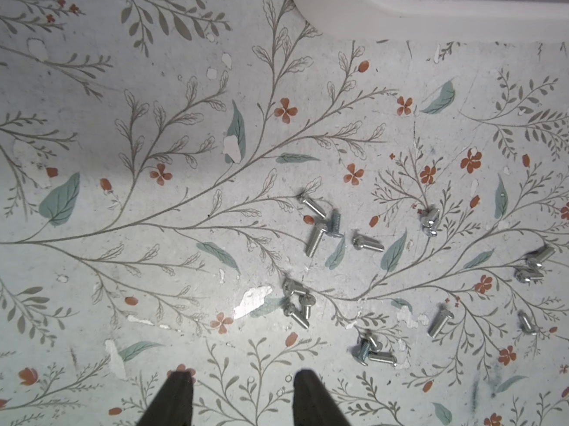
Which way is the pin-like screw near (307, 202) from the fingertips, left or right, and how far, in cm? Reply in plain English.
I need to move sideways to line up with the pin-like screw near (307, 202), and the move is 3.8 cm right.
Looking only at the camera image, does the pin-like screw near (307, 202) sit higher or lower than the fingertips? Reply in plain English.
The pin-like screw near (307, 202) is higher in the camera image.
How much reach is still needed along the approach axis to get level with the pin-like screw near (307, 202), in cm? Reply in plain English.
Measured along the approach axis, the fingertips are short of the pin-like screw near (307, 202) by 11.6 cm.
